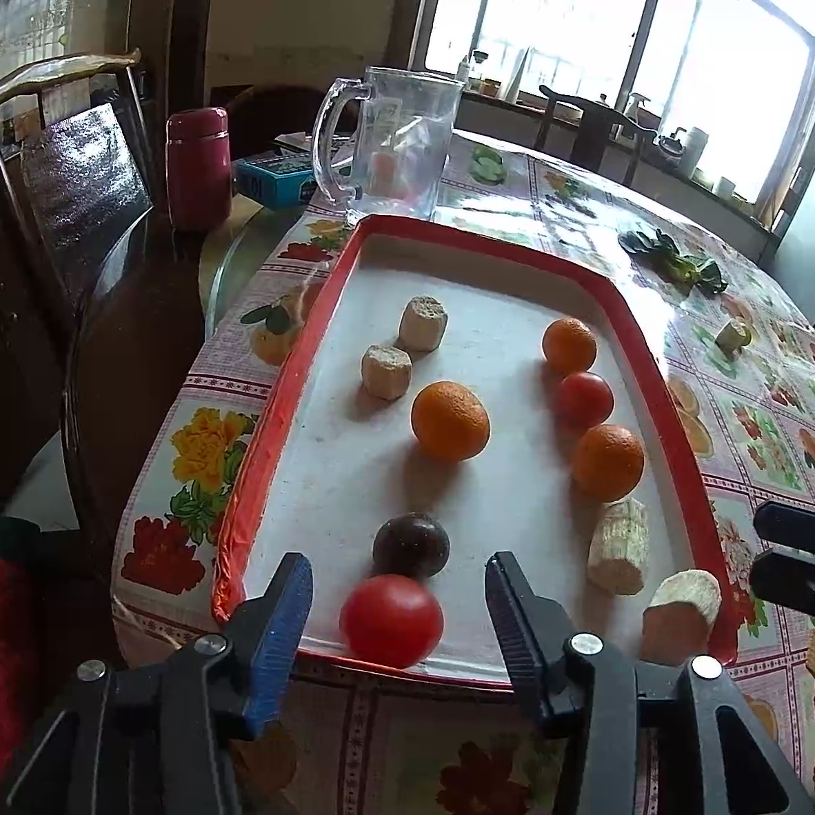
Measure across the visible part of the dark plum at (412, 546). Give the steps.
Physical span ≈ 2.7 cm
Opposite edges: (373, 542), (449, 551)
Span in the image = sqrt((449 - 373)^2 + (551 - 542)^2) = 77 px
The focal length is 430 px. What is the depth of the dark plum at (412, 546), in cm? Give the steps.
Distance = focal length * physical span / span in the image = 430 * 2.7 / 77 = 15.1 cm
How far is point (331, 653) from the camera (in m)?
0.135
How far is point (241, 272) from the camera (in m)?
0.279
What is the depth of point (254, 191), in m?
0.354
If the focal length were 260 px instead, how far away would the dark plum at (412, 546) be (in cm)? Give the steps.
Distance = focal length * physical span / span in the image = 260 * 2.7 / 77 = 9.1 cm
